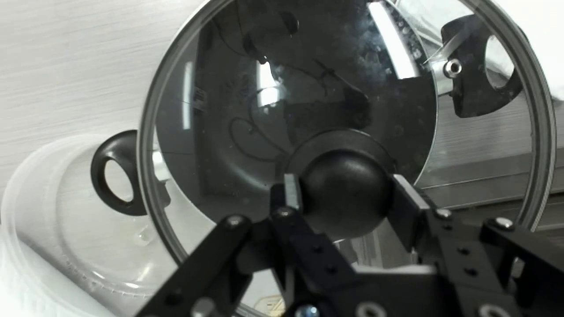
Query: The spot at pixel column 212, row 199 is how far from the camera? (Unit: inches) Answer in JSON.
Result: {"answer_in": 8.3}
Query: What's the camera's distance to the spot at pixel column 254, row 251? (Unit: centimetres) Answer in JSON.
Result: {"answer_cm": 11.6}
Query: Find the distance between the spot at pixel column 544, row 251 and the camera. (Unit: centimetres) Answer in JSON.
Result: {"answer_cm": 10.3}
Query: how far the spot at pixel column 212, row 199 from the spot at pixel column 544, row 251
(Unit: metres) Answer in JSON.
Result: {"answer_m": 0.169}
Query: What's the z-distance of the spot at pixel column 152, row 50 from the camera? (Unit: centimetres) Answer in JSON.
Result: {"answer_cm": 36.4}
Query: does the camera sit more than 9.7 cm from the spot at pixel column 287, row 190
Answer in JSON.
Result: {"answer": true}
